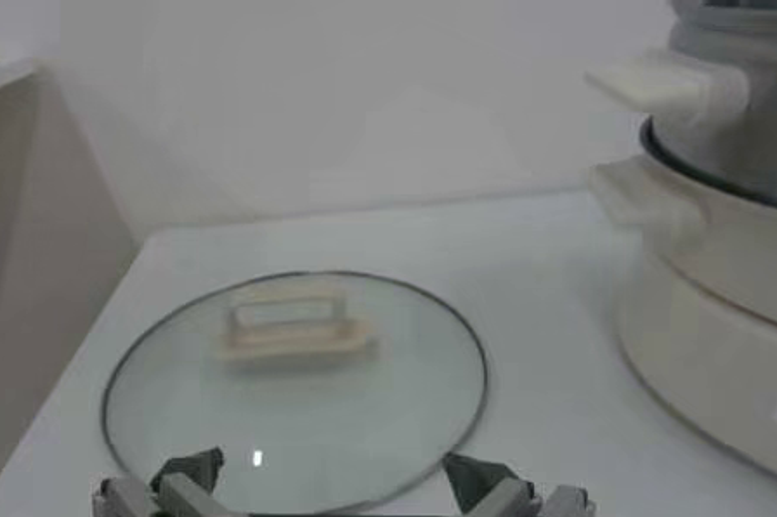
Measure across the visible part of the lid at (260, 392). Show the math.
Real size ≈ 27.6 cm
Edge pixels: (106, 392), (486, 392)
Apparent size = 486 - 106 = 380 px
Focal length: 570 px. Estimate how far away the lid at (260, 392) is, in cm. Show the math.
Distance = focal length × real size / apparent size = 570 × 27.6 / 380 = 41.4 cm
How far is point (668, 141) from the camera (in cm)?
30.1
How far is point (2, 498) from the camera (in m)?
0.359
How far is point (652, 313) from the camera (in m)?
0.344
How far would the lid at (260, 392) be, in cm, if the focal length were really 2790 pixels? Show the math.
Distance = focal length × real size / apparent size = 2790 × 27.6 / 380 = 202.6 cm
